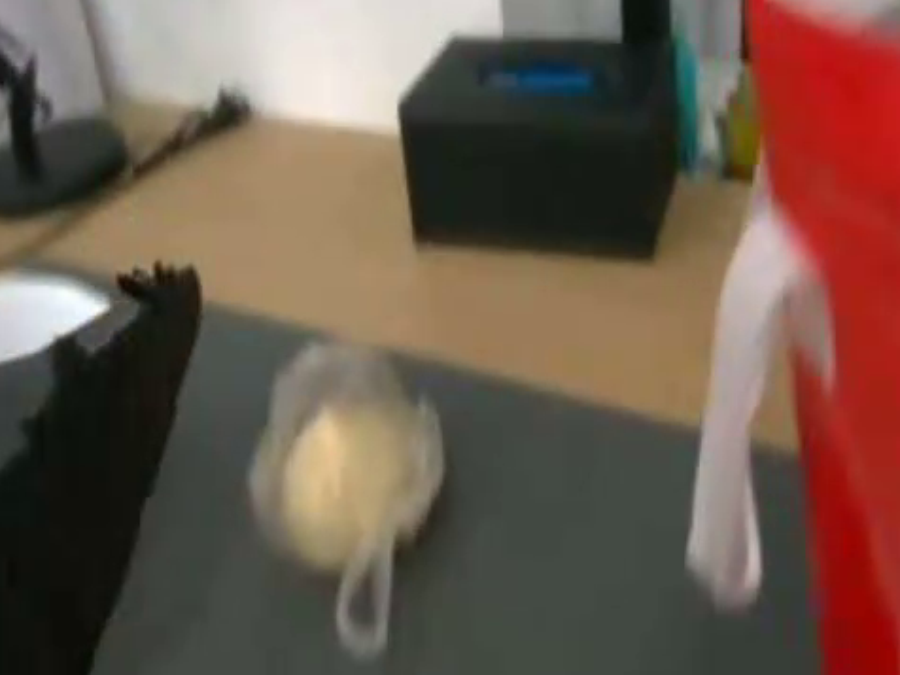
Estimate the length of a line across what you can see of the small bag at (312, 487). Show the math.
Real size ≈ 10.5 cm
Edges: (251, 470), (425, 519)
Apparent size = √((425 − 251)² + (519 − 470)²) = 181 px
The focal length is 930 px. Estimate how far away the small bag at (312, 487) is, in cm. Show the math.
Depth = focal length × real size ÷ apparent size = 930 × 10.5 ÷ 181 = 54.0 cm
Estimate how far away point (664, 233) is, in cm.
74.0
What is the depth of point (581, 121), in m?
0.68
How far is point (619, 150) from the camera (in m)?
0.68
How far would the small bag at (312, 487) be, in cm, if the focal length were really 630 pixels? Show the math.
Depth = focal length × real size ÷ apparent size = 630 × 10.5 ÷ 181 = 36.5 cm
